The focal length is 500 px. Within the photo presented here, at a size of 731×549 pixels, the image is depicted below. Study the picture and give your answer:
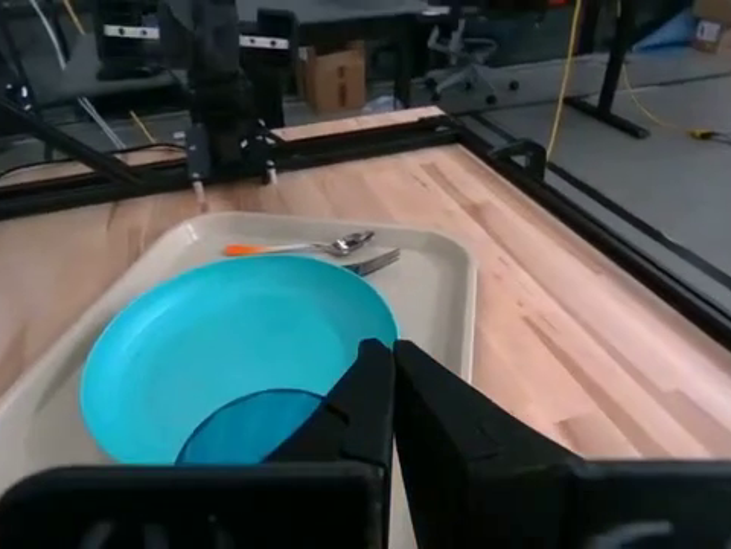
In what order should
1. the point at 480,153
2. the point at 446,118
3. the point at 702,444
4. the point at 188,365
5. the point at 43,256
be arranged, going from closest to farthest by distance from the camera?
1. the point at 702,444
2. the point at 188,365
3. the point at 43,256
4. the point at 480,153
5. the point at 446,118

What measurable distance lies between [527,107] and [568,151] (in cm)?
72.6

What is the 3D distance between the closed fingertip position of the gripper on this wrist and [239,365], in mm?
329

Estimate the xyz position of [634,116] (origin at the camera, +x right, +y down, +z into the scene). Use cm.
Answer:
(178.1, -104.7, 333.6)

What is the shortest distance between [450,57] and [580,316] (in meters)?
3.460

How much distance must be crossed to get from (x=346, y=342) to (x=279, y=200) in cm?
30.7

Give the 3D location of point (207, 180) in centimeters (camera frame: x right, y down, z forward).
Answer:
(-22.6, -13.4, 70.2)

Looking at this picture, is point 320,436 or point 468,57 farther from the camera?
point 468,57

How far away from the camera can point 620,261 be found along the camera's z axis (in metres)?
0.528

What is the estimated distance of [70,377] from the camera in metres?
0.410

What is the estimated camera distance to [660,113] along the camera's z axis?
3.380 meters

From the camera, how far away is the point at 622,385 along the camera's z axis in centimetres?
40.1

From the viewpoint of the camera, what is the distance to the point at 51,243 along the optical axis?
593 mm

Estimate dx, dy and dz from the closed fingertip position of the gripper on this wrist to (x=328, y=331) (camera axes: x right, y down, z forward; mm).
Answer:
(-40, 31, 327)

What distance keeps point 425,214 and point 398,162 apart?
16.1cm

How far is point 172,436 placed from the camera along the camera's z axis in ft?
1.172

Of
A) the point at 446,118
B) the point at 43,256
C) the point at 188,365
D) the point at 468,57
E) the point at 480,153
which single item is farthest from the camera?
the point at 468,57

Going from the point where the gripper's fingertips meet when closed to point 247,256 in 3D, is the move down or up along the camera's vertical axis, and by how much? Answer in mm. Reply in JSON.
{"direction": "up", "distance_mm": 36}

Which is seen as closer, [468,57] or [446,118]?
[446,118]

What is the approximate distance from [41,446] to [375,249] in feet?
1.162

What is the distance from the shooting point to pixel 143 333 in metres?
0.431

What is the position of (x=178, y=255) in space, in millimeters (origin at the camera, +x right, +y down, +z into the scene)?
(-213, -22, 557)

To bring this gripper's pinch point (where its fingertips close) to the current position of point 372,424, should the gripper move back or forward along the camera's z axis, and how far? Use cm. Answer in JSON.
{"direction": "back", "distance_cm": 4.2}

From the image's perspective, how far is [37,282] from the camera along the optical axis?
0.529 m

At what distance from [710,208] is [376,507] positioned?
2.891 metres

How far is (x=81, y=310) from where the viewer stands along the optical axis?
48.8 cm
